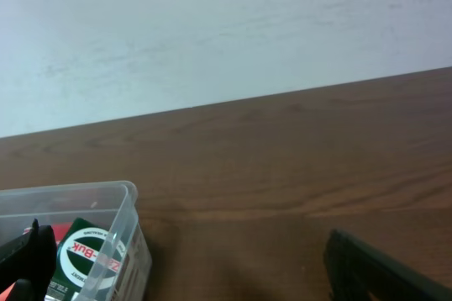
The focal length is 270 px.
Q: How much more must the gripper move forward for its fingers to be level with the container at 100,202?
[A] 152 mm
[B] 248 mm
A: [A]
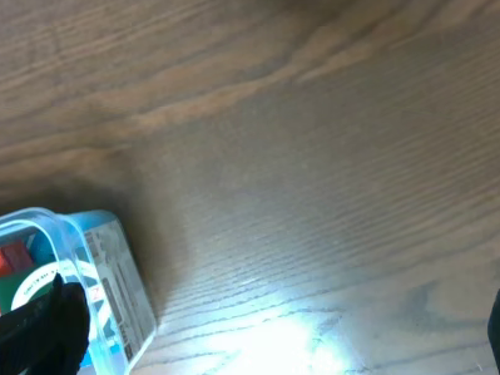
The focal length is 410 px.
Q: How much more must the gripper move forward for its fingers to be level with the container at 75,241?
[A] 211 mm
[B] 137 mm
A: [B]
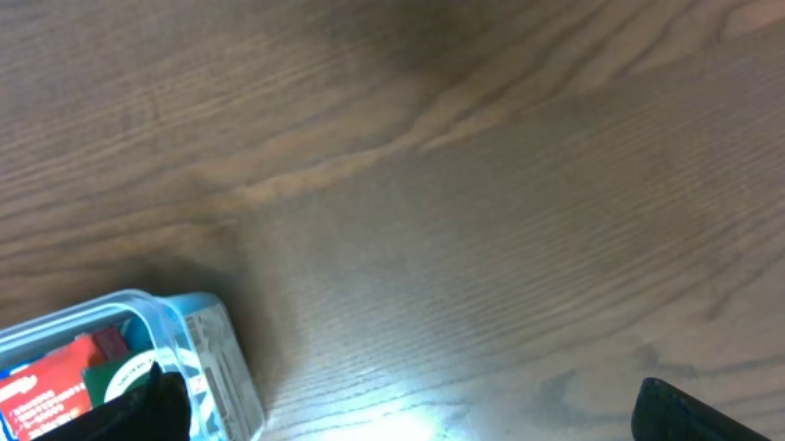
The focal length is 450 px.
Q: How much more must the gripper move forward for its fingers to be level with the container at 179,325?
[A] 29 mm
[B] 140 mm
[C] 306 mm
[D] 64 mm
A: [B]
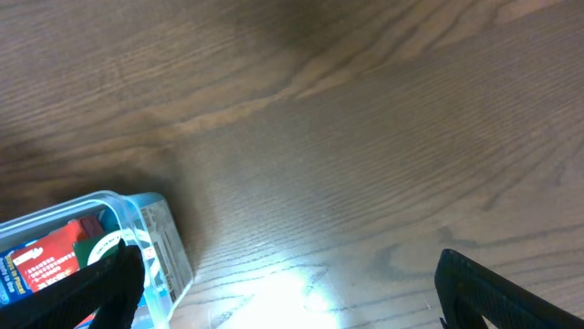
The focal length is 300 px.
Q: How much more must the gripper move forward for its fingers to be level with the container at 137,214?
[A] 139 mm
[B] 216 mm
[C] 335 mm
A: [A]
